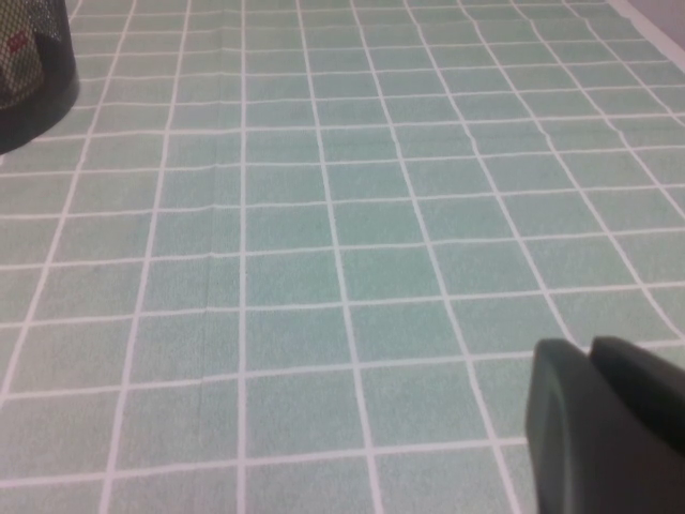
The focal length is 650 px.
the wastebasket @ x=32, y=87 z distance from camera = 445 millimetres
pixel x=421, y=410 z distance from camera = 286 millimetres
pixel x=282, y=371 z distance from camera = 302 millimetres
pixel x=470, y=131 z distance from camera = 467 millimetres
